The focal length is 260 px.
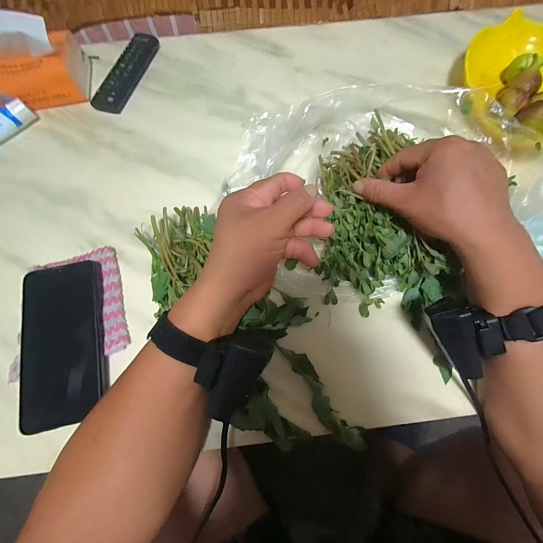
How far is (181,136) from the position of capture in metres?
0.390

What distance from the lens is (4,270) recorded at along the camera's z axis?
0.335 m

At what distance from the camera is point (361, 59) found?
44.5cm

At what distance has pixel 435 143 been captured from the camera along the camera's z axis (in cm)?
23.8

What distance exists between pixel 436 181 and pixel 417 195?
18 mm

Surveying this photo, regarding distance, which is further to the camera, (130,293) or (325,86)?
(325,86)

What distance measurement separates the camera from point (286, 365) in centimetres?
28.0

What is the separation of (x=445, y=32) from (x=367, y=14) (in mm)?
392

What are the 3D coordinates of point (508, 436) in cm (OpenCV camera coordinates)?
(21.4, 14.9, 23.6)

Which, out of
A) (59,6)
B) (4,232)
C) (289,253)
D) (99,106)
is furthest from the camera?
(59,6)

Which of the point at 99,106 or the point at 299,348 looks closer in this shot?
the point at 299,348

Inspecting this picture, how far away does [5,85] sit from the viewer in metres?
0.378

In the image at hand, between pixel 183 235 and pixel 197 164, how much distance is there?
0.432ft

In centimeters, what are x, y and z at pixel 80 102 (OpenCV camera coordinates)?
(-30.1, -26.7, 41.2)

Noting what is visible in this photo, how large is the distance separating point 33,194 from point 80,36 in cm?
67.0

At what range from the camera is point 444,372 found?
0.276 metres

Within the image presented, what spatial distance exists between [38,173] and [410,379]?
1.842ft

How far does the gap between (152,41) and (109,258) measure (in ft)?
1.277

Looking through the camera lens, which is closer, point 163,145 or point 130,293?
point 130,293

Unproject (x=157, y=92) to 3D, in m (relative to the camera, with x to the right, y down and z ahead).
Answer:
(-0.182, -0.285, 0.416)

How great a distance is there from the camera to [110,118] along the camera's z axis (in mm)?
402

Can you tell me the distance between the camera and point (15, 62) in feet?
1.205

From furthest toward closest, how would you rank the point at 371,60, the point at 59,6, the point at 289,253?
1. the point at 59,6
2. the point at 371,60
3. the point at 289,253
